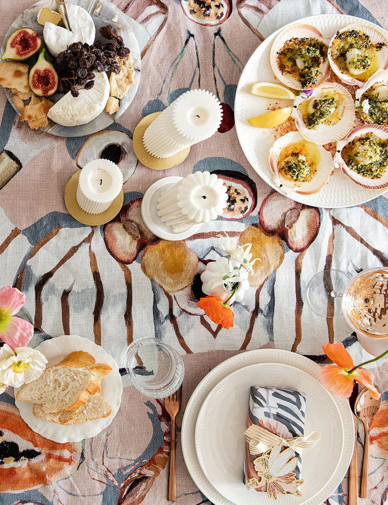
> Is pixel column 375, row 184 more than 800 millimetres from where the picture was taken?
yes
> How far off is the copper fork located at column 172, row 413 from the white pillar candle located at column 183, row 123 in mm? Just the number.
459
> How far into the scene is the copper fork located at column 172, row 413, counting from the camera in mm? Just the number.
1059
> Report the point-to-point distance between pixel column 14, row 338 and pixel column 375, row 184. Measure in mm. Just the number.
632
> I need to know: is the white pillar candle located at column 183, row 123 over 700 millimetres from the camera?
yes
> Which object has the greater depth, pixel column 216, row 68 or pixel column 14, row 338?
pixel column 216, row 68
